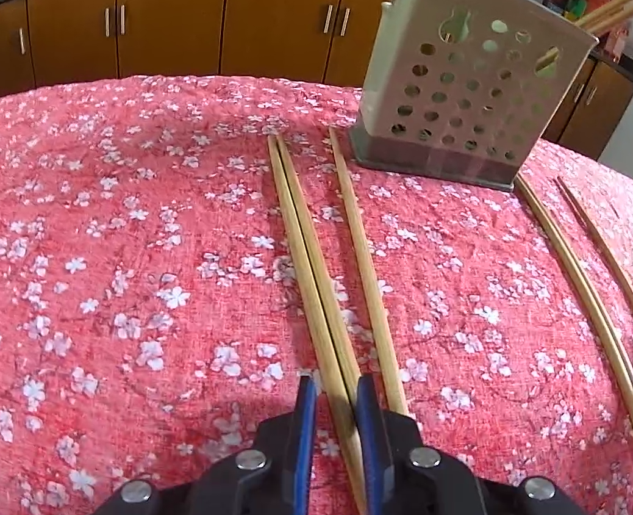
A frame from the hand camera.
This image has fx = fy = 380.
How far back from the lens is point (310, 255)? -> roughly 0.173 m
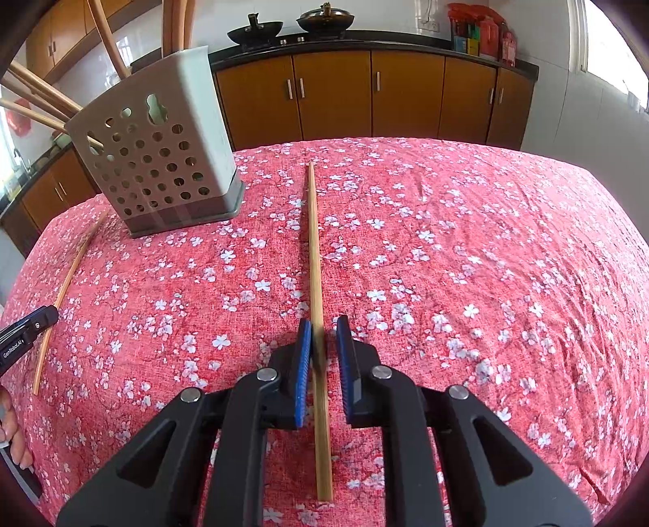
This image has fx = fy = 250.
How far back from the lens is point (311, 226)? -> roughly 0.182 m
